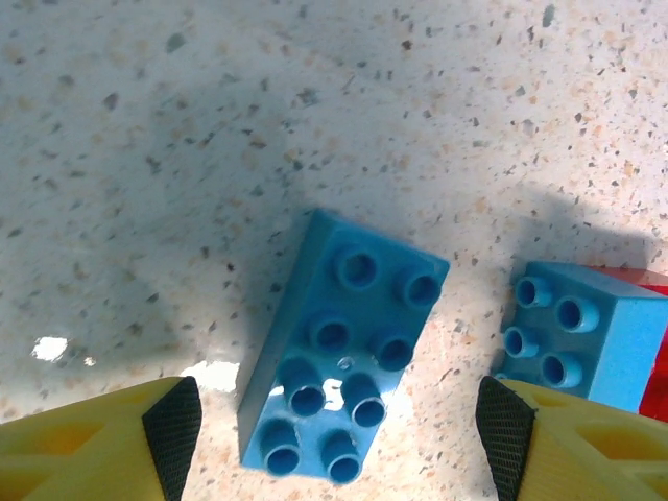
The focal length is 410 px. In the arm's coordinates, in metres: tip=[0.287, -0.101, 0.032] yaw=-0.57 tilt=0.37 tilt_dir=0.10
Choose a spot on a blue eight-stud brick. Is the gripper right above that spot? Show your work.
Blue eight-stud brick: at (339, 350)
Going straight down, the gripper lands at: (330, 380)
Gap right in the image ≈ 0.001 m
Gap up in the image ≈ 0.009 m
Image right, in the arm's axes = (cos(yaw), sin(yaw)) = (cos(-0.57), sin(-0.57)) = (0.842, -0.540)
Image up, in the arm's axes = (-sin(yaw), cos(yaw)) = (0.540, 0.842)
Move = gap right · image right + gap up · image up = 0.001 · (0.842, -0.540) + 0.009 · (0.540, 0.842) = (0.006, 0.007) m
Target = tip + move = (0.287, -0.101) + (0.006, 0.007) = (0.293, -0.094) m
Distance to move = √(0.006² + 0.007²) = 0.009 m
Lined up (within 0.02 m)? 0.009 < 0.02, so yes
